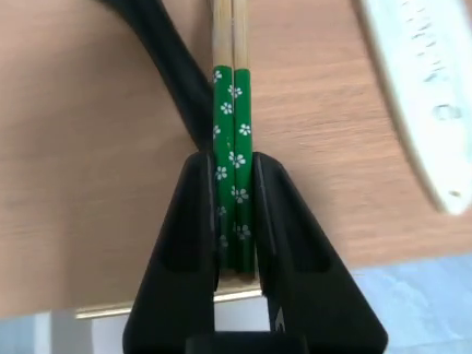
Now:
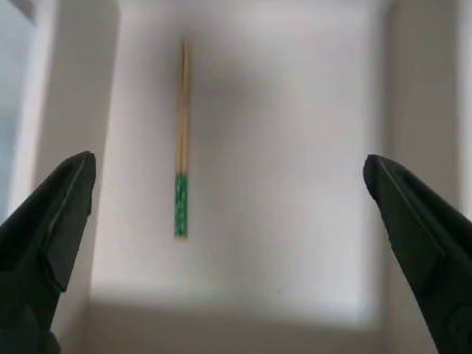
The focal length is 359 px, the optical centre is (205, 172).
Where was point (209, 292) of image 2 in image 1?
out of view
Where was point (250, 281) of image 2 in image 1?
out of view
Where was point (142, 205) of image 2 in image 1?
out of view
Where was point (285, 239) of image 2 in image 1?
out of view
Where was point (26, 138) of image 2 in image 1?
out of view
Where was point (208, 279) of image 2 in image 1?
out of view
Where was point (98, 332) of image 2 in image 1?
out of view
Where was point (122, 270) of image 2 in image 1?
out of view
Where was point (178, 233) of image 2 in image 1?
out of view
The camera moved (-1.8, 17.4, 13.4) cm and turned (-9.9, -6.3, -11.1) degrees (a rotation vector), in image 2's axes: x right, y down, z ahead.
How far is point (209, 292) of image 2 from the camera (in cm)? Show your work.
Match in image 1: out of view, so can't triangulate
Estimated depth ≈ 39.4 cm
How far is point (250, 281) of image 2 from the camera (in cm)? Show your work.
Match in image 1: out of view, so can't triangulate
Estimated depth ≈ 39.0 cm
